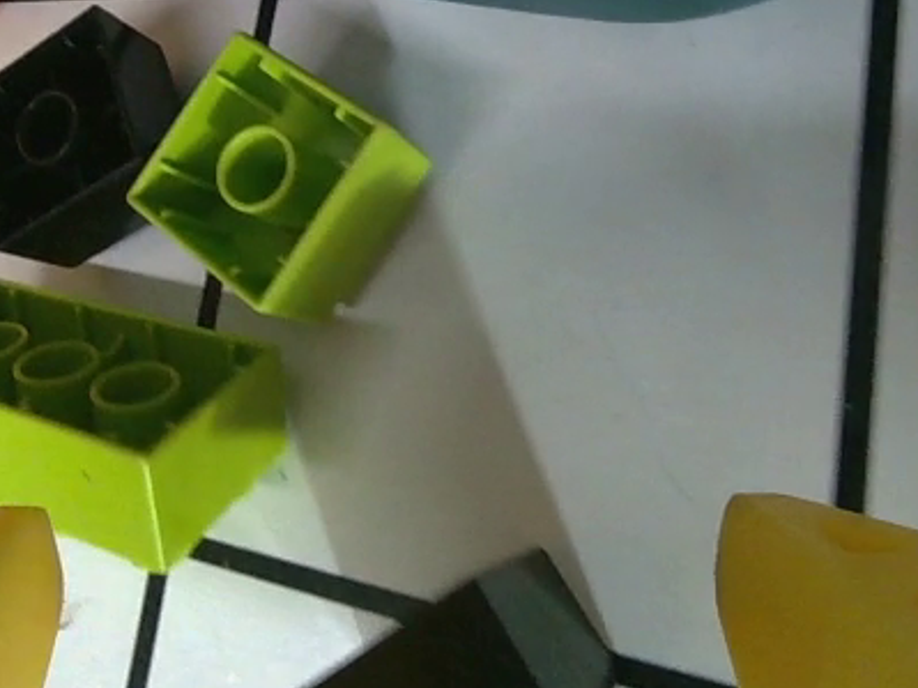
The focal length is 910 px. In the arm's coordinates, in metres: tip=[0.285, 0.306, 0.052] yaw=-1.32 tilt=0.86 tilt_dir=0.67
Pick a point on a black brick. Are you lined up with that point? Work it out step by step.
Black brick: at (438, 673)
Going straight down, the gripper lands at: (504, 536)
Error right in the picture ≈ -0.002 m
Error up in the picture ≈ -0.014 m
Picture right, in the arm's axes = (cos(yaw), sin(yaw)) = (cos(-1.32), sin(-1.32)) = (0.248, -0.969)
Picture up, in the arm's axes = (-sin(yaw), cos(yaw)) = (0.969, 0.248)
Move = error right × picture right + error up × picture up = -0.002 × (0.248, -0.969) + (-0.014) × (0.969, 0.248) = (-0.014, -0.002) m
Goal = tip + move = (0.285, 0.306) + (-0.014, -0.002) = (0.271, 0.304) m
Distance to move = √((-0.014)² + (-0.002)²) = 0.014 m
Lined up (within 0.02 m)? 0.014 < 0.02, so yes
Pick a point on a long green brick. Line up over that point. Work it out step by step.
Long green brick: at (67, 436)
Going straight down, the gripper lands at: (504, 536)
Error right in the picture ≈ -0.048 m
Error up in the picture ≈ 0.013 m
Picture right, in the arm's axes = (cos(yaw), sin(yaw)) = (cos(-1.32), sin(-1.32)) = (0.248, -0.969)
Picture up, in the arm's axes = (-sin(yaw), cos(yaw)) = (0.969, 0.248)
Move = error right × picture right + error up × picture up = -0.048 × (0.248, -0.969) + 0.013 × (0.969, 0.248) = (0.001, 0.050) m
Goal = tip + move = (0.285, 0.306) + (0.001, 0.050) = (0.286, 0.356) m
Distance to move = √(0.001² + 0.050²) = 0.050 m
Lined up before moving (within 0.02 m)? 0.050 ≥ 0.02, so no
